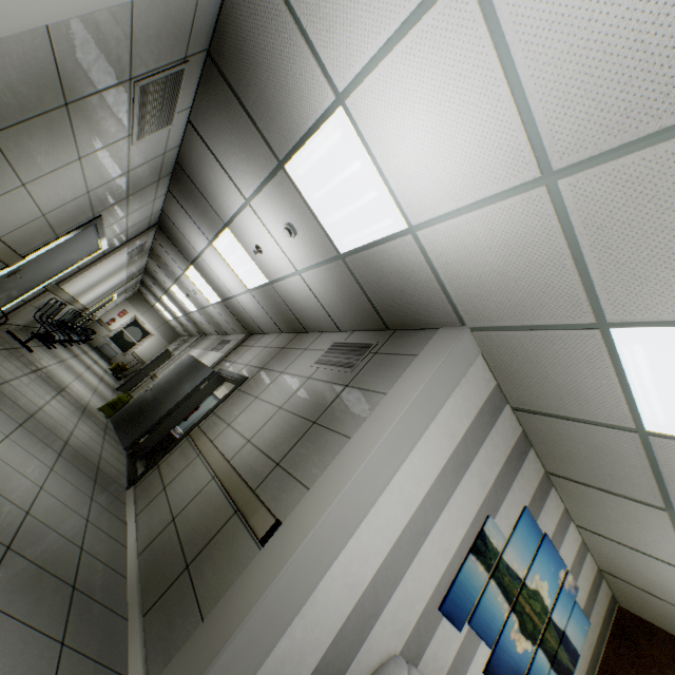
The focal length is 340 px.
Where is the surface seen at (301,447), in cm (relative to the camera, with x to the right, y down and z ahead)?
(-32, 97, 298)

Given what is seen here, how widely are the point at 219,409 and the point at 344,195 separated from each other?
364 centimetres

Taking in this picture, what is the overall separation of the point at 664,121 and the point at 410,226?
1453mm

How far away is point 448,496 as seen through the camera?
2.83 m

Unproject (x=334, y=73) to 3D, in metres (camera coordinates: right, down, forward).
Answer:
(-0.02, -1.68, 2.15)

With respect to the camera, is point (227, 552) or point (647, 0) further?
point (227, 552)

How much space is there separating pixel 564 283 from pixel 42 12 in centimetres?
308

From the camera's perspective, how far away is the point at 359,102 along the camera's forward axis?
2.18 meters

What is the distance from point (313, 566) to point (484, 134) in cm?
272

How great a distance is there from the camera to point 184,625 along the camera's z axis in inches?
84.5

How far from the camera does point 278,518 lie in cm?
243

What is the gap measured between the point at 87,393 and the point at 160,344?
11015mm

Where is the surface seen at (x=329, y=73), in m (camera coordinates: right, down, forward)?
(-0.05, -1.70, 2.18)

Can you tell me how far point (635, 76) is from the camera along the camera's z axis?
1329 millimetres

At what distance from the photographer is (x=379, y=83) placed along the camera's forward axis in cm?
201

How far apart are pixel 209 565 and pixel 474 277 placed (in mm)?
2871

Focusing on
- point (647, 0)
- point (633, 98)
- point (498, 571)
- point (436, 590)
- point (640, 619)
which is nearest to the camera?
point (647, 0)

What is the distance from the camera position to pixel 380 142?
2273mm

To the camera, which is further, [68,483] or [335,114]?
[68,483]

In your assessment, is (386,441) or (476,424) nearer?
(386,441)

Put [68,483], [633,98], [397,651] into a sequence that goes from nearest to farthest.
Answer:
[633,98] < [397,651] < [68,483]

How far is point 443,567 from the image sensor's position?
280 centimetres

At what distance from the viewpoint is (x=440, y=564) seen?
2.78 m
